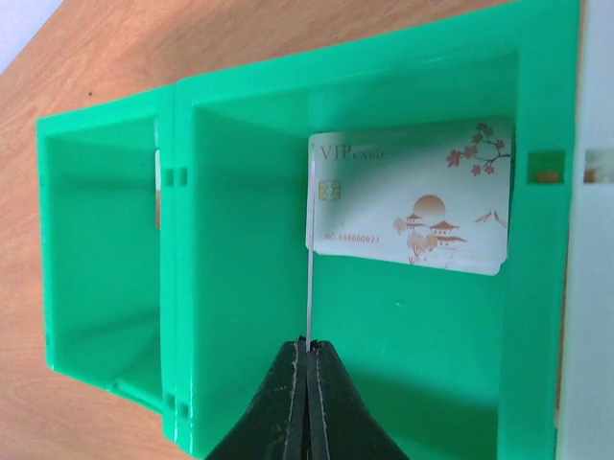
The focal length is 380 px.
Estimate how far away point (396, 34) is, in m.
0.091
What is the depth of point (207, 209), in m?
0.139
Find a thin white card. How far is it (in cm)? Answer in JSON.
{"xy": [311, 287], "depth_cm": 19.1}
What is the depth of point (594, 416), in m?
0.071
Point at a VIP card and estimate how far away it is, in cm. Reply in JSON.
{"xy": [413, 196], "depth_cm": 15.3}
